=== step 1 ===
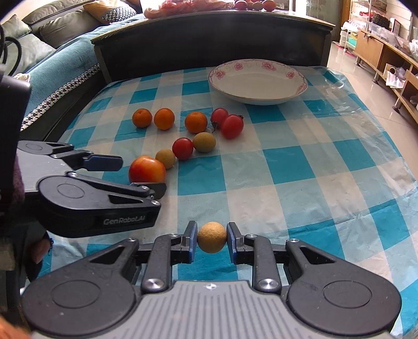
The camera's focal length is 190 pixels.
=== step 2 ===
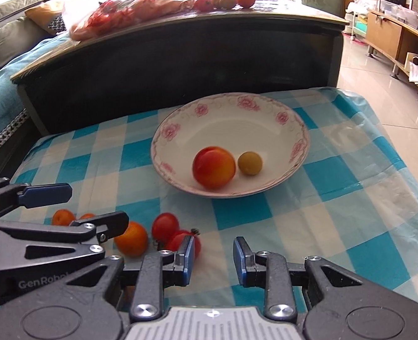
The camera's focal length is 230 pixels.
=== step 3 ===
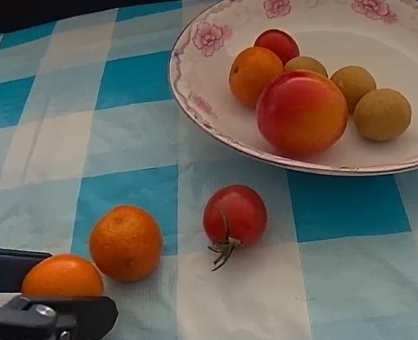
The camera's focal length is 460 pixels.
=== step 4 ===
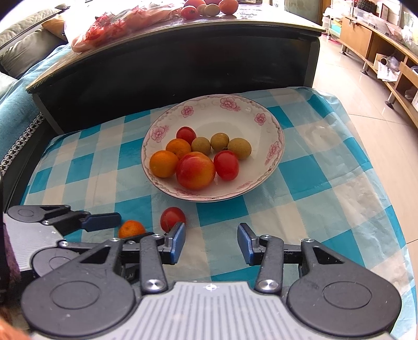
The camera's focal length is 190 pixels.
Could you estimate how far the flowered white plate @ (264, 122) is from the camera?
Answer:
About 25.3 cm.
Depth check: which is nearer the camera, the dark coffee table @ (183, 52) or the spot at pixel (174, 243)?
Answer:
That would be the spot at pixel (174, 243).
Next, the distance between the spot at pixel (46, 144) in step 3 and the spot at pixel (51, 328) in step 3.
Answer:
They're about 17.4 cm apart.
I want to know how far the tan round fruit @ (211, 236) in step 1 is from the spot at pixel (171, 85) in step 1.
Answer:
Approximately 36.5 cm.
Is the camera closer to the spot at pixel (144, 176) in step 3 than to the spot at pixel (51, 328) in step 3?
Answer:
No.
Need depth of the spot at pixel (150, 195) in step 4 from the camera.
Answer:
It's roughly 24.4 cm from the lens.
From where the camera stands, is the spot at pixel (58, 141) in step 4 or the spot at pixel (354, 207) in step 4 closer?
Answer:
The spot at pixel (354, 207) in step 4.
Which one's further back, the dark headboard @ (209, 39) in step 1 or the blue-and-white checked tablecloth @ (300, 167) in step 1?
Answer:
The more distant is the dark headboard.
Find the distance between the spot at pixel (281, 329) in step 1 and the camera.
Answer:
3.8 cm from the camera.
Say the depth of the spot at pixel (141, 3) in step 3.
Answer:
The camera is 38.6 cm from the spot at pixel (141, 3) in step 3.
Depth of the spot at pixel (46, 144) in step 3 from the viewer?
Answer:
Depth: 27.4 cm.
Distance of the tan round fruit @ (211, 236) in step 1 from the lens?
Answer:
It's 12.1 cm away.
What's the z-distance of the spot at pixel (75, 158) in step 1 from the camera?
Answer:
Around 16.1 cm.
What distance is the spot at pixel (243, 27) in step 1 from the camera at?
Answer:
Depth: 33.6 cm.
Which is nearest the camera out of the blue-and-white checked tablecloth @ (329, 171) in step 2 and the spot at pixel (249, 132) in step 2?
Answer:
The closer one is the blue-and-white checked tablecloth @ (329, 171) in step 2.
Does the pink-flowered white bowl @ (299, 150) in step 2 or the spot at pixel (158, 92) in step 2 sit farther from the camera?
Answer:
The more distant is the spot at pixel (158, 92) in step 2.
